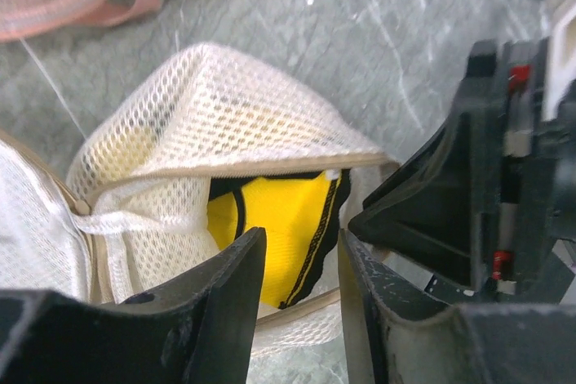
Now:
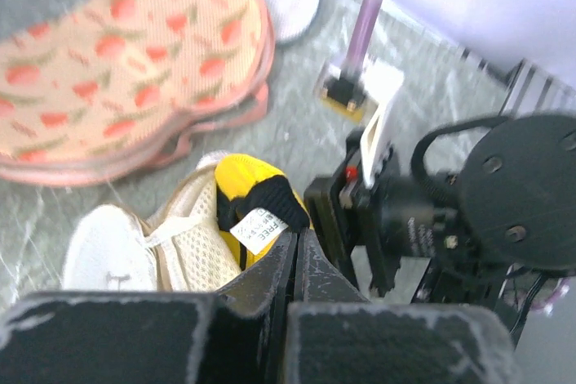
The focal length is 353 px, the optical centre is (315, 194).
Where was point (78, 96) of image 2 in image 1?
out of view
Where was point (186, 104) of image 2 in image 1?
out of view
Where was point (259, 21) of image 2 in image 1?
out of view
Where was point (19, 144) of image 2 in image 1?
out of view
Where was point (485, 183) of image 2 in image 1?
moved
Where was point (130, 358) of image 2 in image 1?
on the gripper
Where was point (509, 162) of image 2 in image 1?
moved
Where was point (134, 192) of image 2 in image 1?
[69, 64]
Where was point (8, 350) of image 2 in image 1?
on the gripper
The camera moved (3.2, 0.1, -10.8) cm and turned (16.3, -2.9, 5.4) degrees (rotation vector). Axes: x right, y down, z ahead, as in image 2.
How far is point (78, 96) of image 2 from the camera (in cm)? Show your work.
Same point in image 1: out of view, so can't triangulate
Estimated depth ~ 34.4 cm
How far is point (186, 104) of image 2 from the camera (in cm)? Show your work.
Same point in image 1: out of view, so can't triangulate
Estimated depth ~ 36.1 cm
